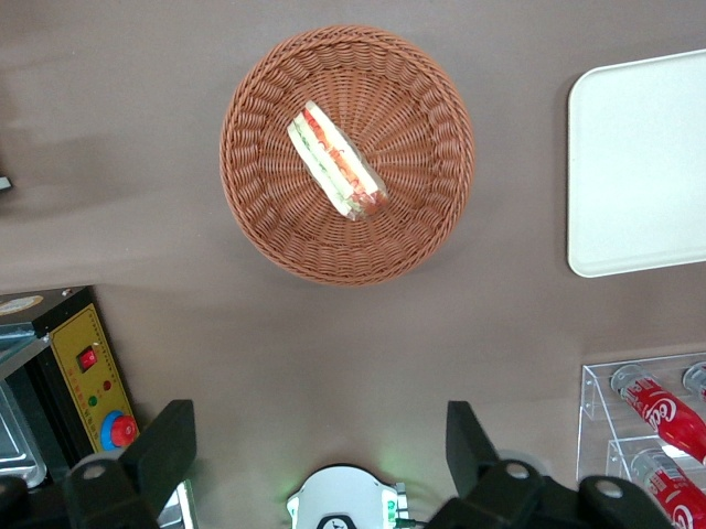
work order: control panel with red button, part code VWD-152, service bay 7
- Where does the sandwich located at (338, 163) lie vertically with respect to the gripper's line of approach, according to the wrist camera? Reply in plain English.
- Estimate: 4.5 inches up.
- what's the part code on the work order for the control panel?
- VWD-152
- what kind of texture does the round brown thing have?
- it has a woven, wicker-like texture.
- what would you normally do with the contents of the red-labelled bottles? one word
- drink
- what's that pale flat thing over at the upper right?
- it's a white rectangular tray with rounded corners.
- Work out how much the end effector should move sideways and vertically to point at the round reddish-brown basket located at (265, 220). Reply in plain English.
- Just 3.9 inches to the left and 2.0 inches up.
